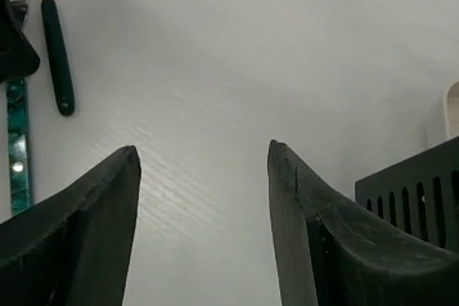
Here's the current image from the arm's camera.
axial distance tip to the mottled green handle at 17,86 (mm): 134
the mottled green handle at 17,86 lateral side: left
